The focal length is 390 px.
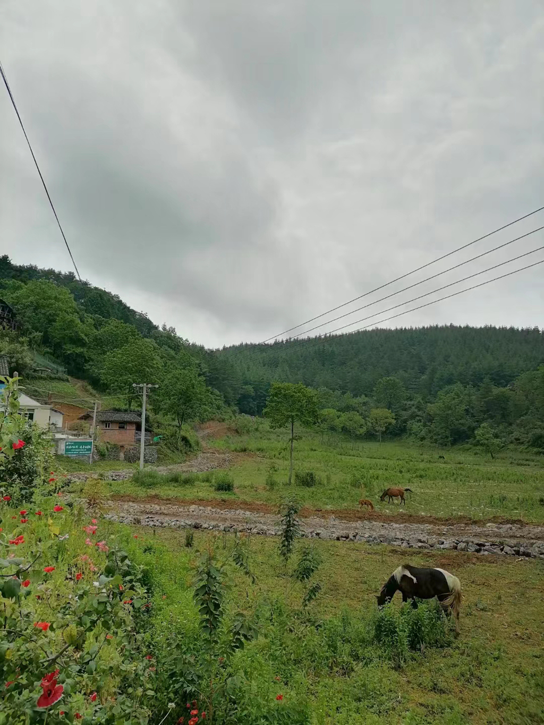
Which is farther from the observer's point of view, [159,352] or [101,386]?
[159,352]

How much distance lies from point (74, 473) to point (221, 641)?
21.3 meters

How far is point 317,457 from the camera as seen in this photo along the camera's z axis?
3875 centimetres

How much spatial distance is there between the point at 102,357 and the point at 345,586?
53.2 meters

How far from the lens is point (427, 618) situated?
646 centimetres

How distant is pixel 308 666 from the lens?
5.38 metres

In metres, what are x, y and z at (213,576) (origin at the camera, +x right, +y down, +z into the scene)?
(-0.60, 2.20, 4.03)

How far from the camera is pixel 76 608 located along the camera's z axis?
195cm

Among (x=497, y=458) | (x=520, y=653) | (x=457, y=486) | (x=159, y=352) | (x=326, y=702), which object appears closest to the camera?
(x=326, y=702)

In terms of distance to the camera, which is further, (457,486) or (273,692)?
(457,486)

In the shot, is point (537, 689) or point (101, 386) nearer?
point (537, 689)

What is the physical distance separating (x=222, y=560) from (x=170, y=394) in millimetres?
32337

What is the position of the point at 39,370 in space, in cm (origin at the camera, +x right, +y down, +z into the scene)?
(-2723, 99, 4566)

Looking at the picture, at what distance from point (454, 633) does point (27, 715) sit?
7039 millimetres

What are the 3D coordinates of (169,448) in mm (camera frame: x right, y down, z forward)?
(-9451, 7905, 36094)

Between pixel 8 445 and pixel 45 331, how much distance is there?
62667mm

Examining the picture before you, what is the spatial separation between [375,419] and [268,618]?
7466 centimetres

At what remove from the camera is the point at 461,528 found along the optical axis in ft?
46.9

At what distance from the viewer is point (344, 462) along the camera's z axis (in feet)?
115

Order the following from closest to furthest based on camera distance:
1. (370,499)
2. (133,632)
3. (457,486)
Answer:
(133,632) < (370,499) < (457,486)

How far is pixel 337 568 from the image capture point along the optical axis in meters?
9.68

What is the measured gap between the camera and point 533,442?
5900 centimetres

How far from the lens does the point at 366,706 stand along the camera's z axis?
4.61 m
